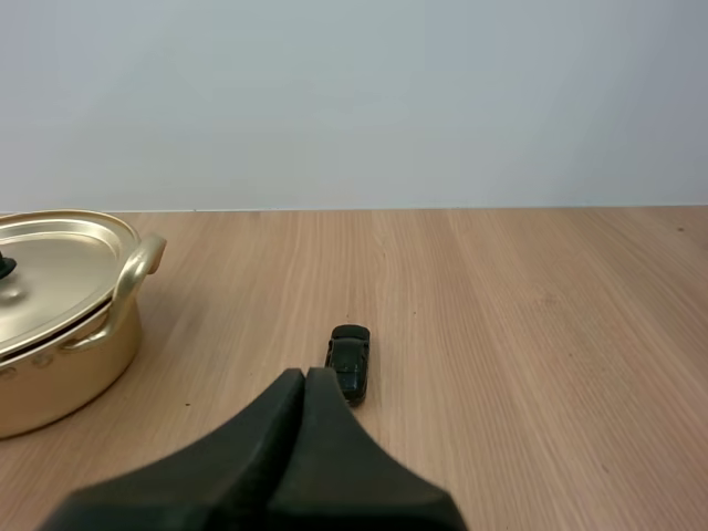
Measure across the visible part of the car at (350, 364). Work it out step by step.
Actual size ≈ 2.6 cm
Edge pixels: (325, 363), (367, 366)
Size in the image = √((367 - 325)² + (366 - 363)²) = 42 px
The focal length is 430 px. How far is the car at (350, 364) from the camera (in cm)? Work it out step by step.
Depth = focal length × actual size / size in the image = 430 × 2.6 / 42 = 26.6 cm
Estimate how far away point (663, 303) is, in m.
0.343
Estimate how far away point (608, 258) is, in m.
0.399
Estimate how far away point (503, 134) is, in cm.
43.8
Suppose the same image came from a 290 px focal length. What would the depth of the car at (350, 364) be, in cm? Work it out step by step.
Depth = focal length × actual size / size in the image = 290 × 2.6 / 42 = 18.0 cm
